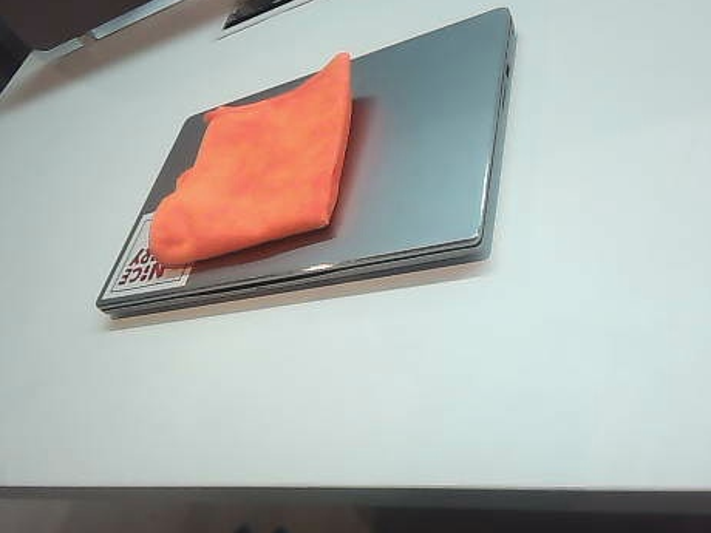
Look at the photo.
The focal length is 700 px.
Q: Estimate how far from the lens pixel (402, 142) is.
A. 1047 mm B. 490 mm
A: B. 490 mm
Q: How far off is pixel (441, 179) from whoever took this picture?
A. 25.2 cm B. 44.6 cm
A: B. 44.6 cm
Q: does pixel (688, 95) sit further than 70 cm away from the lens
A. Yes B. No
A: B. No
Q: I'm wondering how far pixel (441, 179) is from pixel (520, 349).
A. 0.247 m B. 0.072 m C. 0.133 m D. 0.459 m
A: C. 0.133 m
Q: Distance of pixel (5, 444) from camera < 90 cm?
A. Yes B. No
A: A. Yes
